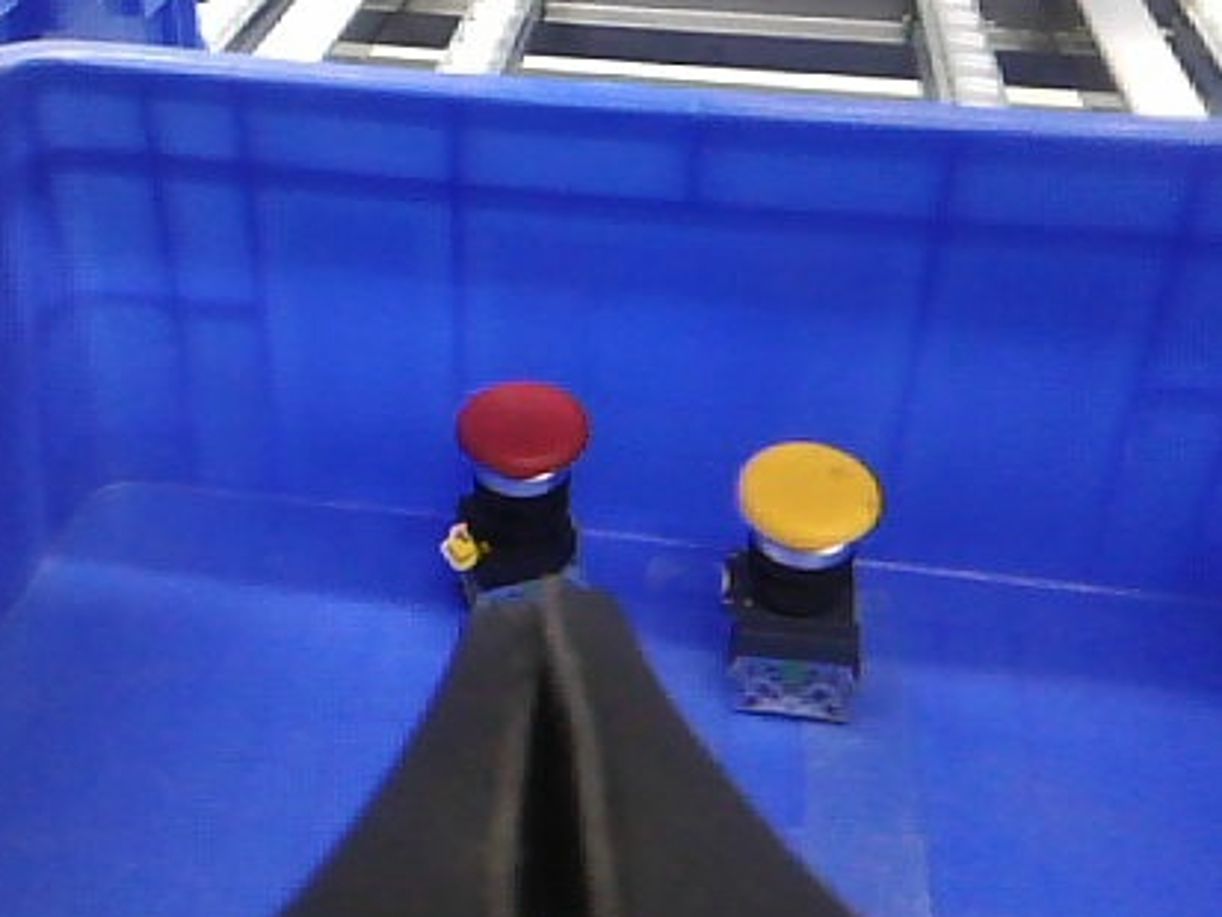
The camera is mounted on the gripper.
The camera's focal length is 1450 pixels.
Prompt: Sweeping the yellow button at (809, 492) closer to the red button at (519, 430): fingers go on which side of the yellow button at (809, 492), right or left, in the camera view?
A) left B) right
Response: B

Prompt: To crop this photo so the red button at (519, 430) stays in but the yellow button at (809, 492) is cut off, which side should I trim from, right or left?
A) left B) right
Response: B

